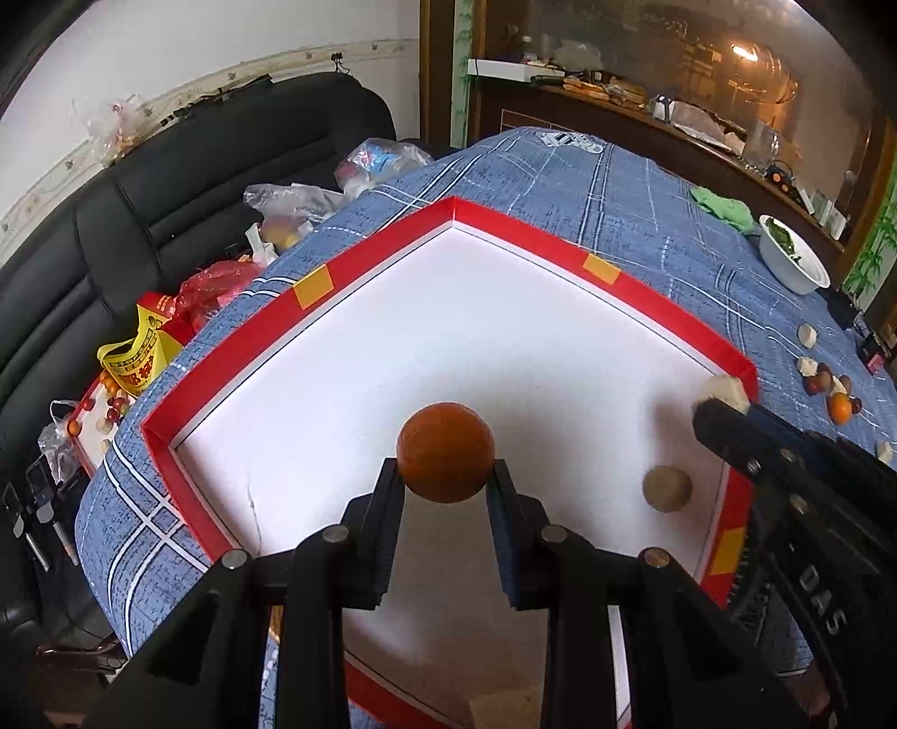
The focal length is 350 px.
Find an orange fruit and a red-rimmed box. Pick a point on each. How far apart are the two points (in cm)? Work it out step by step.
Orange fruit: at (446, 460), depth ≈ 10.1 cm
Red-rimmed box: at (393, 247), depth ≈ 21.6 cm
Offset across the image ≈ 11.7 cm
Depth offset = 21.6 - 10.1 = 11.5 cm
Straight-line distance = √(offset across the image² + depth offset²) = √(11.7² + 11.5²) = 16.4 cm
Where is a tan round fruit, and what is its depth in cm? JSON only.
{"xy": [667, 488], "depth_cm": 12.6}
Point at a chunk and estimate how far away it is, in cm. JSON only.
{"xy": [726, 393], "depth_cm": 10.0}
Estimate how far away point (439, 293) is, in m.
0.209
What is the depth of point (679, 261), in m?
0.266
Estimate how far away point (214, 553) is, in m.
0.093
